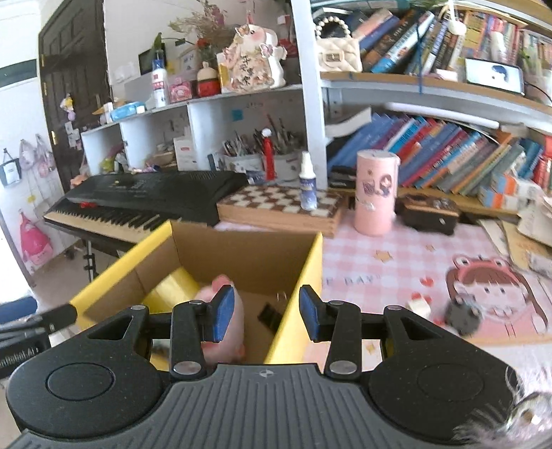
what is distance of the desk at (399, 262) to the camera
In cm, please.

Approximately 43.8 centimeters.

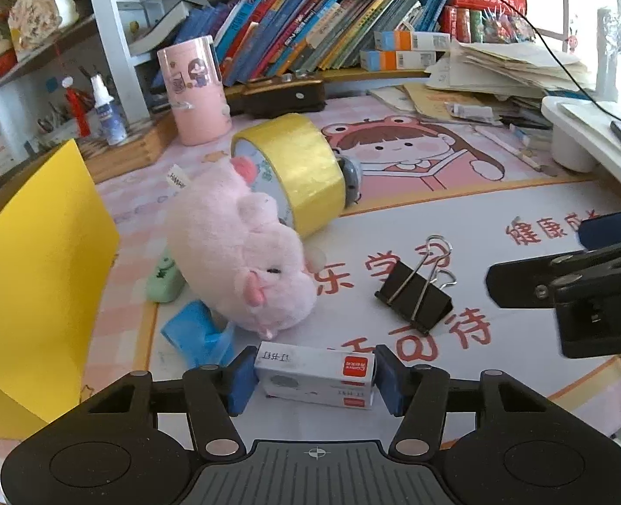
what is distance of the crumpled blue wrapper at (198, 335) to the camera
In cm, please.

Approximately 16.4 centimeters.

